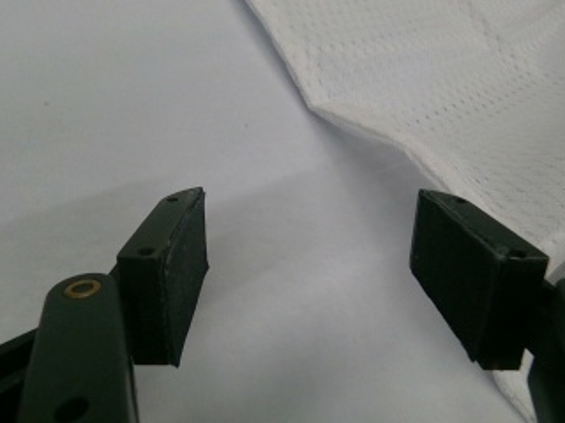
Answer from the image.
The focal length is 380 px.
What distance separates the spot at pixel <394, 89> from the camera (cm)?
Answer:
Depth: 18.4 cm.
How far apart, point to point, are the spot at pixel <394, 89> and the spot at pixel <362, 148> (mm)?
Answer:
It comes to 41 mm.
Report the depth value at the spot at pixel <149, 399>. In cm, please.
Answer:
Roughly 10.8 cm.
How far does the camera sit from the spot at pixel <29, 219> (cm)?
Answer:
It's about 11.4 cm away.
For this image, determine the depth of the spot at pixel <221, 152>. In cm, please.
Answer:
That's 14.3 cm.
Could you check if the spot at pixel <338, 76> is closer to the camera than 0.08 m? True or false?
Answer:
false
